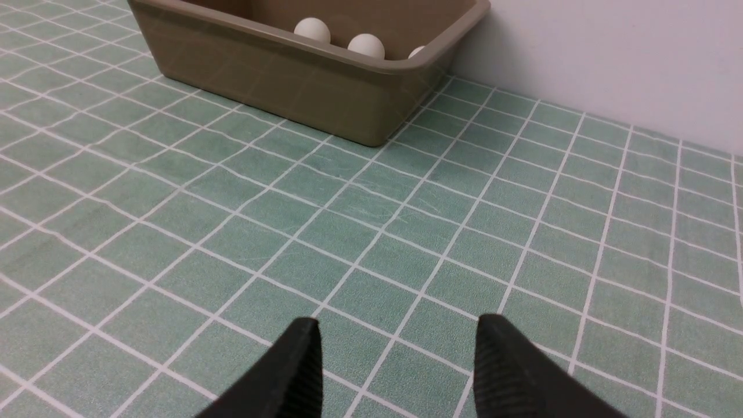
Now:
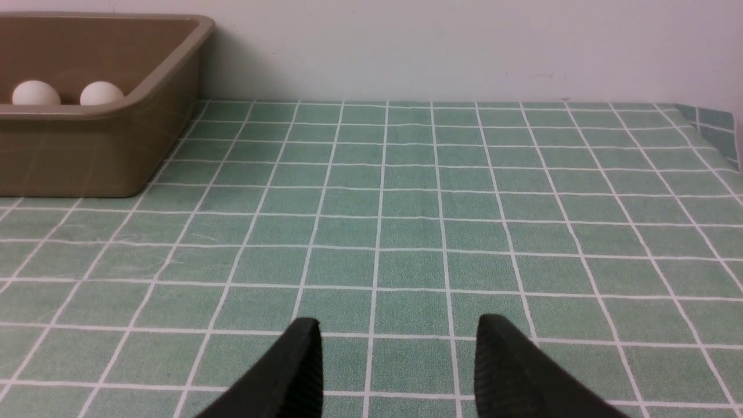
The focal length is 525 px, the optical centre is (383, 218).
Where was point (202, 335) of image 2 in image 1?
[414, 295]
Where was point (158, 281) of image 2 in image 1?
[384, 231]
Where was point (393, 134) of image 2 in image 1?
[631, 161]
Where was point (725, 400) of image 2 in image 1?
out of view
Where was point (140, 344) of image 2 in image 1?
[361, 282]
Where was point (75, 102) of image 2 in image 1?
[343, 46]
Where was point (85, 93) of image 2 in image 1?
[355, 41]
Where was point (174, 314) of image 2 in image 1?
[393, 267]
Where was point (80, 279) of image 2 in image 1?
[322, 207]
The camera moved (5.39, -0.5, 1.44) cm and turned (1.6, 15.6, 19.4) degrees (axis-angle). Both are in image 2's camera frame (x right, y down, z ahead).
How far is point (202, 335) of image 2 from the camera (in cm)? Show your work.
Same point in image 1: (414, 295)
Lens distortion: small
With the camera's turn undone = (414, 295) rotated by (-1.6, -15.6, -19.4) degrees = (299, 320)
Disparity in x = 299 - 202 = 97 px
Pixels from centre = 299 - 383 = -84 px
Depth = (focal length * move right - pixels from centre * move ahead) / disparity = (525 * 5.39 - (-84) * 1.44) / 97 = (2829.75 - (-120.96)) / 97 = 2950.71 / 97 = 30.4 cm
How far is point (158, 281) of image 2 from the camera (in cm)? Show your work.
Same point in image 1: (384, 231)
Lens distortion: small
With the camera's turn undone = (384, 231) rotated by (-1.6, -15.6, -19.4) degrees = (247, 270)
Disparity in x = 247 - 158 = 89 px
Pixels from centre = 247 - 383 = -136 px
Depth = (focal length * move right - pixels from centre * move ahead) / disparity = (525 * 5.39 - (-136) * 1.44) / 89 = (2829.75 - (-195.84)) / 89 = 3025.59 / 89 = 34.0 cm
